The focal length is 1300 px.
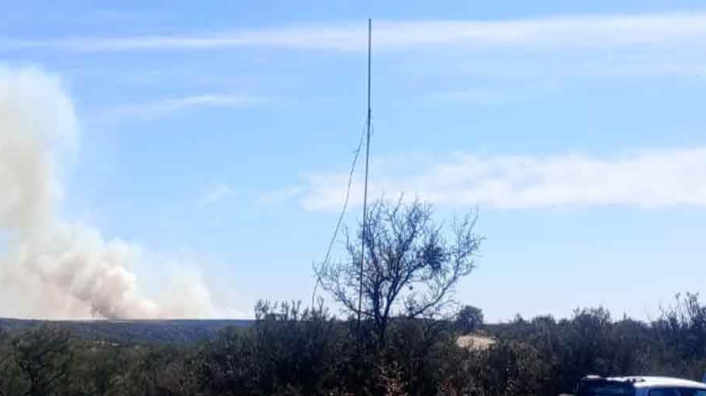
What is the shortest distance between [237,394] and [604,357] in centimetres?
893

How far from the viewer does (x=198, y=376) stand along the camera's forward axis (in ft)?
75.1

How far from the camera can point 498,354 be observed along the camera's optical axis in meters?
25.8

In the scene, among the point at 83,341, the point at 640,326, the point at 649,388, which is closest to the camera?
the point at 649,388

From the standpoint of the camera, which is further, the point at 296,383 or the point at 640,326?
the point at 640,326

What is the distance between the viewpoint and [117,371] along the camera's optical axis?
2514 centimetres

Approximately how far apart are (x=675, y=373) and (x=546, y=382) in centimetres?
365

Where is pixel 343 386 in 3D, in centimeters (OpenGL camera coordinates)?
(-17, -338, -2336)

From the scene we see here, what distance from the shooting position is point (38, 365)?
22.9 metres

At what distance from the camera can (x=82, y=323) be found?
68.2m

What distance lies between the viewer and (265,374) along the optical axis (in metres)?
22.5

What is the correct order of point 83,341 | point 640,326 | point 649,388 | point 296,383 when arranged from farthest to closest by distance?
point 640,326 → point 83,341 → point 296,383 → point 649,388

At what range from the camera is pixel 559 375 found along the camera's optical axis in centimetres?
2702

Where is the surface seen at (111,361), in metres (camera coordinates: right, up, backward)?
(-4.75, -3.22, -25.65)

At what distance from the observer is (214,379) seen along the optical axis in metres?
22.6

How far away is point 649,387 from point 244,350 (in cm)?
806

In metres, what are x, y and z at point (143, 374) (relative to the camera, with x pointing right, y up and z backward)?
(-4.01, -3.37, -24.90)

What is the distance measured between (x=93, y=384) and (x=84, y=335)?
894 inches

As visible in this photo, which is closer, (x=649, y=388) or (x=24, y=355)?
(x=649, y=388)

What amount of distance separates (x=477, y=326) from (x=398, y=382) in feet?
55.5

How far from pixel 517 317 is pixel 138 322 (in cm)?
3107

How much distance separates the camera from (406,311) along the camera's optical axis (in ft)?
86.7

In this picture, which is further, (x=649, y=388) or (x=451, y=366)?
(x=451, y=366)
